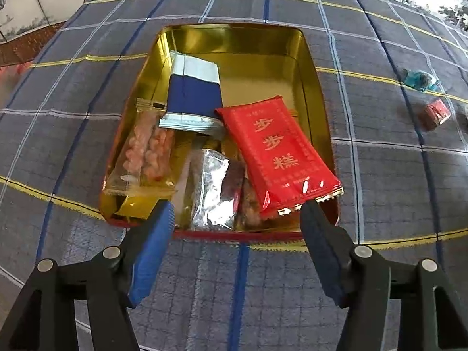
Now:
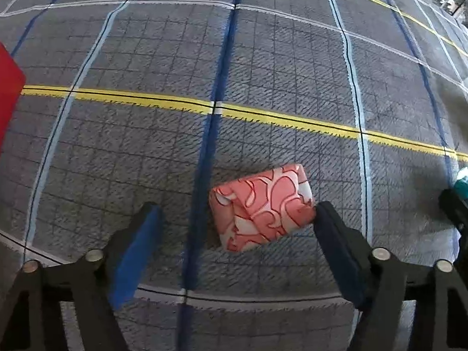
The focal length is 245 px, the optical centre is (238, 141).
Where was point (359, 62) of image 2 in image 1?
[434, 67]
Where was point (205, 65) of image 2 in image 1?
[387, 67]
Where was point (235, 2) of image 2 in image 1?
[379, 38]
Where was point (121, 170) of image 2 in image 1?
[382, 103]
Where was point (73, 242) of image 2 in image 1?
[377, 132]
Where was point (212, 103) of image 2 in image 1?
[398, 82]
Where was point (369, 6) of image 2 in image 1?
[427, 37]
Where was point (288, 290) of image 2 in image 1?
[446, 146]
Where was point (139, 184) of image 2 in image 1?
[391, 108]
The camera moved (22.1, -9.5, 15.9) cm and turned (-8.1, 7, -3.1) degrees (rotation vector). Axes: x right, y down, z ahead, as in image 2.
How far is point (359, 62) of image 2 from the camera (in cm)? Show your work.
Same point in image 1: (434, 67)
Lens distortion: too large to triangulate
Depth: about 18.9 cm
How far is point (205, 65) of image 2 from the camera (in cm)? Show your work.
Same point in image 1: (387, 67)
Lens distortion: too large to triangulate
Depth: about 16.3 cm
